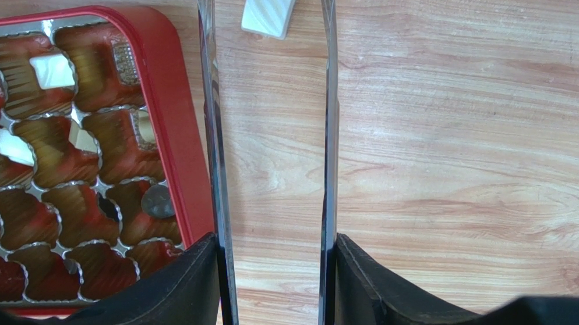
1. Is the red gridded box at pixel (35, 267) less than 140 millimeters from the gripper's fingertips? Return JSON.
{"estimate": false}
